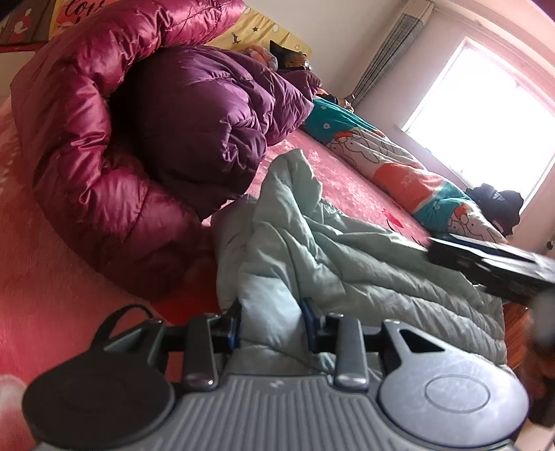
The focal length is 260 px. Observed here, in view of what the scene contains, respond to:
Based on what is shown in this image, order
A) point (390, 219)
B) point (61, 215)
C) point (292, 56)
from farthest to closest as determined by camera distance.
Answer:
1. point (292, 56)
2. point (390, 219)
3. point (61, 215)

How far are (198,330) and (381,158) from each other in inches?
38.30

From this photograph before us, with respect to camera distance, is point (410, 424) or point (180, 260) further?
point (180, 260)

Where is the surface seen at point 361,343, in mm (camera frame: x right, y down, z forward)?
(28, 34, 78)

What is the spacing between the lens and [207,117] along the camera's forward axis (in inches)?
6.70

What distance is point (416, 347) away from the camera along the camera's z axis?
0.08 m

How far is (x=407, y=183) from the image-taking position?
0.85m

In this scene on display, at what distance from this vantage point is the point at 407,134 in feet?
6.90

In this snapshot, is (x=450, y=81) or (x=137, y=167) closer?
(x=137, y=167)

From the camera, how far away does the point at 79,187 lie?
0.335 ft

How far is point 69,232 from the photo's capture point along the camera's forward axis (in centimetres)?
11.0

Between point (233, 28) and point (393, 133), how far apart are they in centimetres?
176.8

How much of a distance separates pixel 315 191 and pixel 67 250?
0.19 meters

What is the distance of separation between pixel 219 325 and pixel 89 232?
8.8cm

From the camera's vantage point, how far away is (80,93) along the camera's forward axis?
94mm

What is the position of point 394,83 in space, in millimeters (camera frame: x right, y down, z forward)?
(1232, -1654, 2118)

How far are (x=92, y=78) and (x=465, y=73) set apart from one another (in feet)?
10.05

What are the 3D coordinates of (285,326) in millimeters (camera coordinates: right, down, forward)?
(4, 38, 112)

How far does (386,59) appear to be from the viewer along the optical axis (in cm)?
201.8

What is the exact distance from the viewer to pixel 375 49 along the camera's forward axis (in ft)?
6.64

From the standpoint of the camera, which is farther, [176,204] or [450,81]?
[450,81]

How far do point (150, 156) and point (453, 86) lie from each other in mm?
2923

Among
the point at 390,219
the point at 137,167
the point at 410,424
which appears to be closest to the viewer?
the point at 410,424
